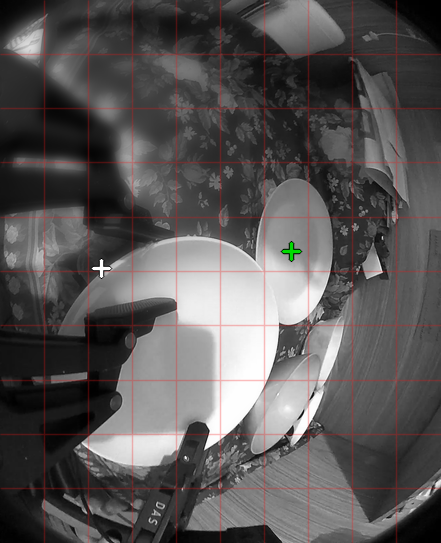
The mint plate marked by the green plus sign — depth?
~25.3 cm
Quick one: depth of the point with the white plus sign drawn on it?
~11.7 cm
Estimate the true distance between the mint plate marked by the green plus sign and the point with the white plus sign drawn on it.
~21.5 cm
